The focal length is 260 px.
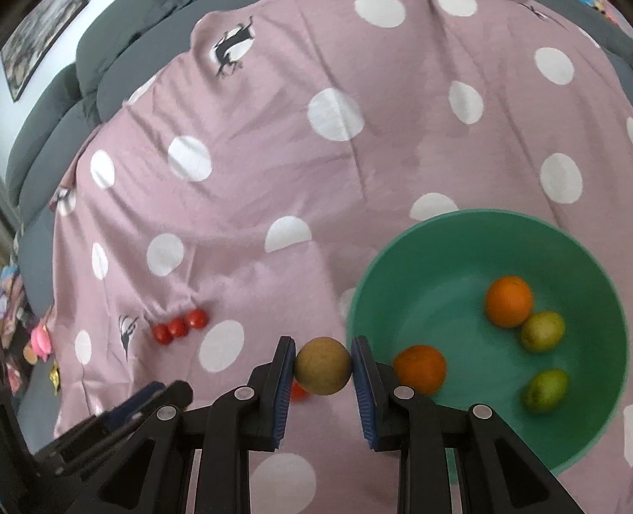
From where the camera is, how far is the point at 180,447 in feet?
0.180

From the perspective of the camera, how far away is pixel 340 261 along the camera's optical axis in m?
0.271

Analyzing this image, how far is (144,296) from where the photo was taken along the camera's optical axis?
1.060 feet

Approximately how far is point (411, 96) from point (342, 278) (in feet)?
0.823

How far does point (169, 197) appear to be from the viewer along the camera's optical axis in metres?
0.339

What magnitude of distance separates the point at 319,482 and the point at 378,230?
27.9cm

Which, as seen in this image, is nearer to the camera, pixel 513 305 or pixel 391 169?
pixel 513 305

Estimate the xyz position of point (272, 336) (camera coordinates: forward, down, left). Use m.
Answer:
(0.268, 0.084, 0.048)

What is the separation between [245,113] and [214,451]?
329mm

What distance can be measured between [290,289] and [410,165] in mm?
226

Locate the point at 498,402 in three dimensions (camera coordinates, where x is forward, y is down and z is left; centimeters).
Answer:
(14.4, 10.9, -14.0)

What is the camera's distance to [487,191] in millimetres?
290

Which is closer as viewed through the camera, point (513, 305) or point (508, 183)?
point (513, 305)

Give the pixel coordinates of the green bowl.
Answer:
(599, 432)

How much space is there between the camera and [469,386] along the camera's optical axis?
16.4cm

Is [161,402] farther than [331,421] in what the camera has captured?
No

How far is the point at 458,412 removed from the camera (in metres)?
0.065

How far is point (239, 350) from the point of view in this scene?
0.890ft
